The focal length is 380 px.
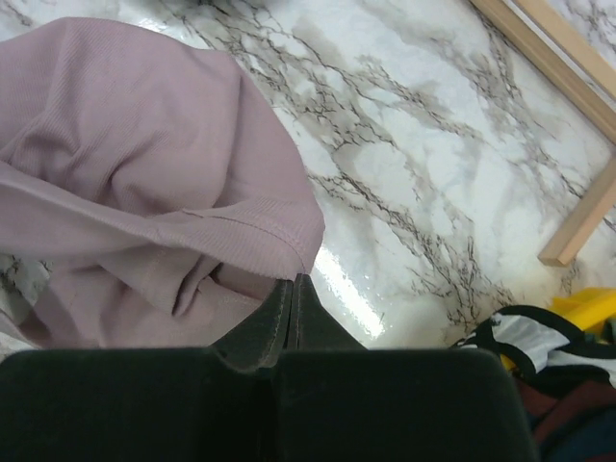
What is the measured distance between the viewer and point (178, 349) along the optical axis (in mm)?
35

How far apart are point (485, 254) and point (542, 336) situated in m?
0.086

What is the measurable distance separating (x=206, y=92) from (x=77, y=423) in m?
0.268

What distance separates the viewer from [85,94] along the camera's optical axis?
0.263 metres

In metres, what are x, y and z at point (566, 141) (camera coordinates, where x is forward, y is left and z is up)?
(0.344, -0.236, 0.084)

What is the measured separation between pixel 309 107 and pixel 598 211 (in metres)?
0.263

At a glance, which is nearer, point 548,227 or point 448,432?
point 448,432

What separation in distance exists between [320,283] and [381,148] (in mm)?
125

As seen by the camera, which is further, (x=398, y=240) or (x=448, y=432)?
(x=398, y=240)

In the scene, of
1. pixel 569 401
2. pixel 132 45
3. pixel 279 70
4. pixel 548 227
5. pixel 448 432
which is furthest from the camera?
pixel 548 227

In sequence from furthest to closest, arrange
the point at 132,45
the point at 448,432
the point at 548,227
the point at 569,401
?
the point at 548,227 > the point at 132,45 > the point at 569,401 > the point at 448,432

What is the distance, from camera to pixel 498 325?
0.867 feet

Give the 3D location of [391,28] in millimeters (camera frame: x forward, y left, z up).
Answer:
(325, -70, 178)

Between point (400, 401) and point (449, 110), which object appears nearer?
point (400, 401)

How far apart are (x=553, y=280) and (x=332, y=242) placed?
207 millimetres

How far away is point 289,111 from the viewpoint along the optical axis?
1.023 ft

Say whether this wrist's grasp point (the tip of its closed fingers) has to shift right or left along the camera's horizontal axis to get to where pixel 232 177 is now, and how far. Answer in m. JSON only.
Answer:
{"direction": "left", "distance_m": 0.049}

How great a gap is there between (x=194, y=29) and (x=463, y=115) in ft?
0.784

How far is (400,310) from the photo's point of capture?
0.320m

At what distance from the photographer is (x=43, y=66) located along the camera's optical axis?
258 mm

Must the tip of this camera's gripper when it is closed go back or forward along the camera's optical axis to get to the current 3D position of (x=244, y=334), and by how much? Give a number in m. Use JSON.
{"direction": "back", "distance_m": 0.062}

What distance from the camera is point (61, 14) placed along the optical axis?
0.291m

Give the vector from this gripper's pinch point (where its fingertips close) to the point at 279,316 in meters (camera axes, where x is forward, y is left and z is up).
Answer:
(-0.050, 0.002, -0.002)

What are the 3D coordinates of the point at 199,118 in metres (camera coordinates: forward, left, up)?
(0.264, 0.078, 0.080)

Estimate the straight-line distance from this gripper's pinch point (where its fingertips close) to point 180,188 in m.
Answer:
0.149

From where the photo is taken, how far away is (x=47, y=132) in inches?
10.13

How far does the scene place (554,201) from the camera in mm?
341
